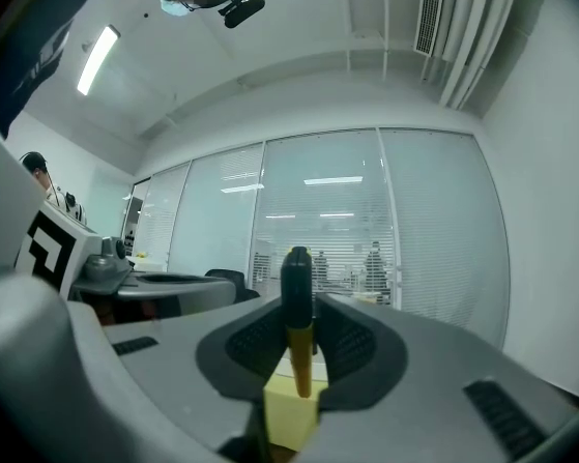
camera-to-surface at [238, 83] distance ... 164 centimetres
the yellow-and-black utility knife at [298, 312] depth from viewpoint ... 9 centimetres
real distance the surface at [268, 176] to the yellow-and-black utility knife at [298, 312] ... 136 centimetres
